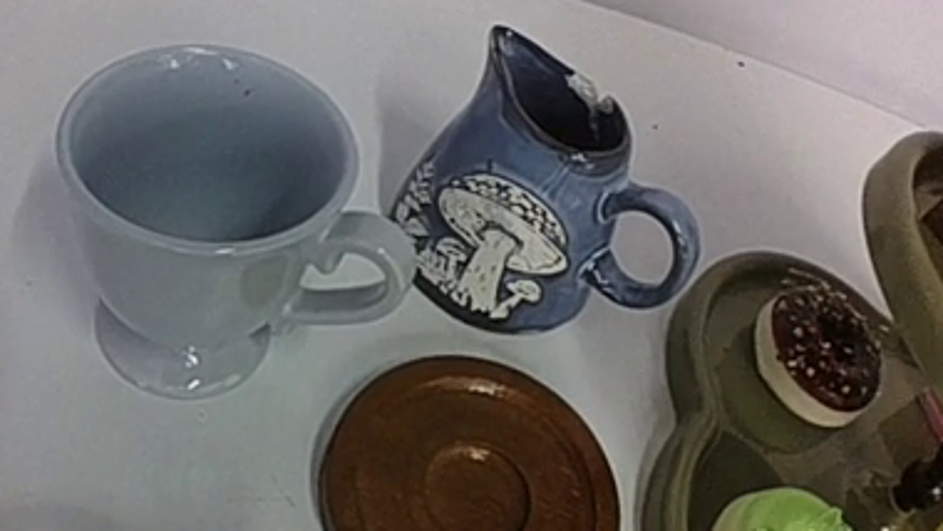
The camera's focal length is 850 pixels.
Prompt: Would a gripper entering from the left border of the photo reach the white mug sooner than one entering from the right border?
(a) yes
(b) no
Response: a

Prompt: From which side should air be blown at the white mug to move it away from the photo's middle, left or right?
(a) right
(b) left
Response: a

